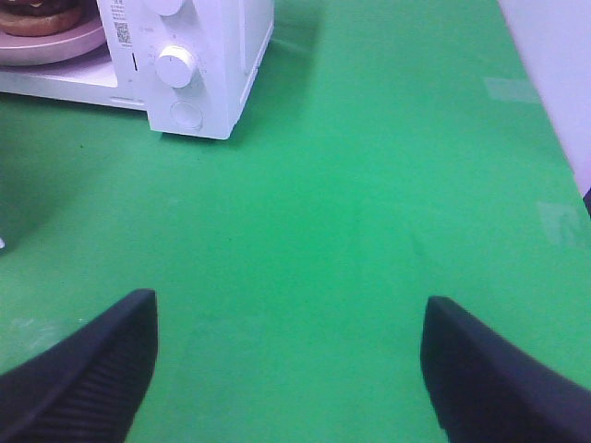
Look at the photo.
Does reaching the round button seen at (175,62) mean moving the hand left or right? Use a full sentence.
Measured against the claw, the round button seen at (175,62) lies left.

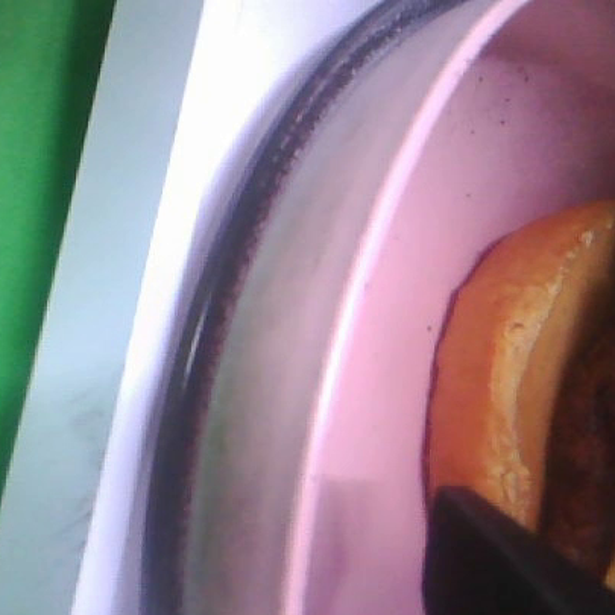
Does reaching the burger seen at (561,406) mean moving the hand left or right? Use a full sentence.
Measured against the claw, the burger seen at (561,406) lies right.

